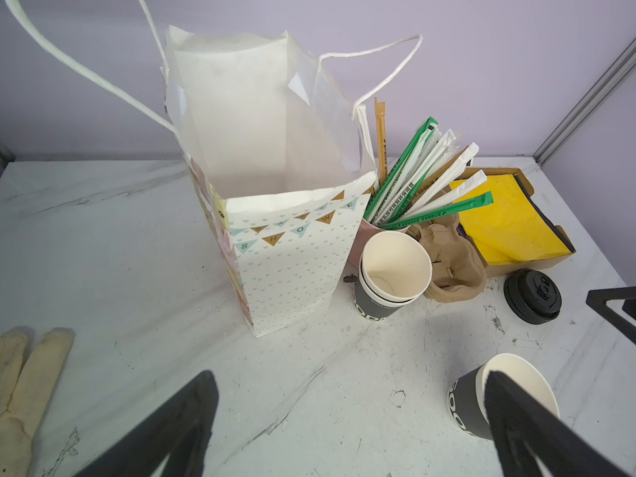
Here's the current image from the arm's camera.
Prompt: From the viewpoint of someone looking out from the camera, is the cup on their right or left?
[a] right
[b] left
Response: a

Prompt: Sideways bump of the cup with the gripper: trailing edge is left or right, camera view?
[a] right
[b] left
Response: b

